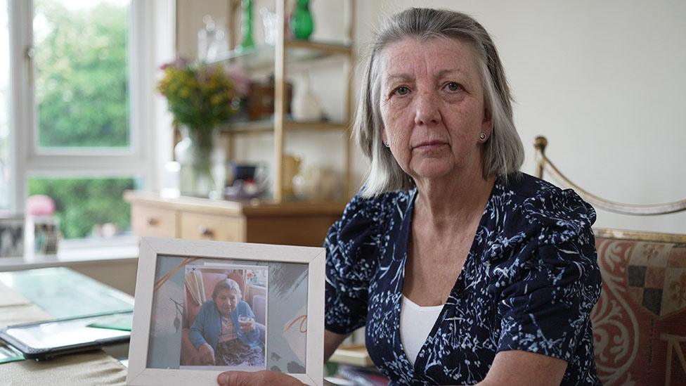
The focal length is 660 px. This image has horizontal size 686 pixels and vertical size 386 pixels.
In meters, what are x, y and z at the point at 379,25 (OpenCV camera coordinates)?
(0.07, -0.33, 1.32)

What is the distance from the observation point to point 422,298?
1.24 meters

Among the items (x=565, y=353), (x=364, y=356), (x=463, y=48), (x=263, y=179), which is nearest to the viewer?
(x=565, y=353)

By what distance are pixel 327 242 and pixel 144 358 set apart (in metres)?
0.60

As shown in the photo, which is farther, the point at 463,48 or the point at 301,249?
the point at 463,48

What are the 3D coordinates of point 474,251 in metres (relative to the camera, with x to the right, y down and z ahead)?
(0.23, 0.10, 1.17)

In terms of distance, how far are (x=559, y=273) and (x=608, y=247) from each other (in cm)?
39

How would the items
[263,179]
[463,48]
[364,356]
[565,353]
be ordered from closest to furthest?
[565,353] < [463,48] < [364,356] < [263,179]

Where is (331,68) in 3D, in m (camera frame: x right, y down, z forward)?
(-0.05, -0.55, 2.89)

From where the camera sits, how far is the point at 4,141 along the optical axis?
3.51 metres

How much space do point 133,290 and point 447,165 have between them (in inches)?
107

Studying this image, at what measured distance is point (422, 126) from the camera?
117cm

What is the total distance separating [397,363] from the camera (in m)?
1.24

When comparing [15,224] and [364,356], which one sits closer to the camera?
[364,356]

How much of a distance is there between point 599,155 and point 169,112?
197 centimetres

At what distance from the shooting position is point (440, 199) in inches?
49.8

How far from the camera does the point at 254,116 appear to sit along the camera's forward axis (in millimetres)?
3041

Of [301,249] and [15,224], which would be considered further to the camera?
[15,224]

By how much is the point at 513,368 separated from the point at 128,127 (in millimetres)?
3408

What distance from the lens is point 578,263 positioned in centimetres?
101

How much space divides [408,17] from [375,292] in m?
0.54

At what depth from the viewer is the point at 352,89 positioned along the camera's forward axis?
9.05 feet

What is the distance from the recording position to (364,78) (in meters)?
1.35
